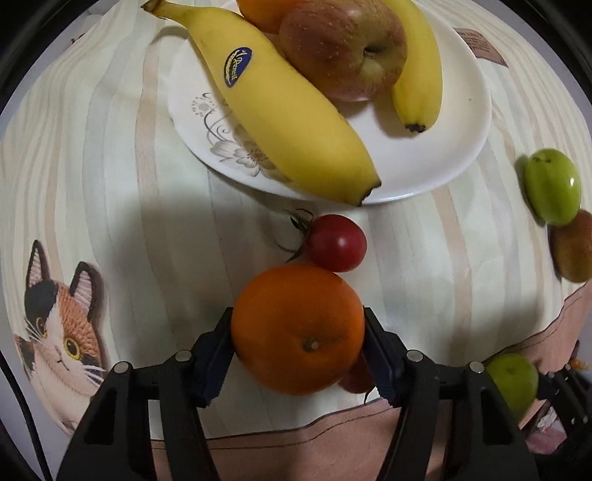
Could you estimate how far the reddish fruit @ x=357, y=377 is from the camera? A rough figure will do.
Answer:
around 0.10 m
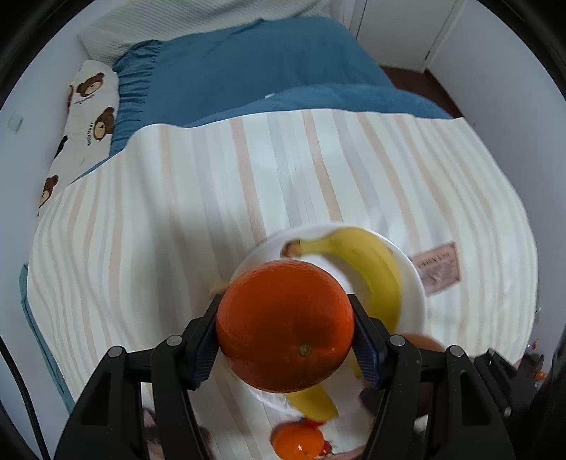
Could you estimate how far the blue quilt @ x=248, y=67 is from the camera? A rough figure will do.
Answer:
around 0.63 m
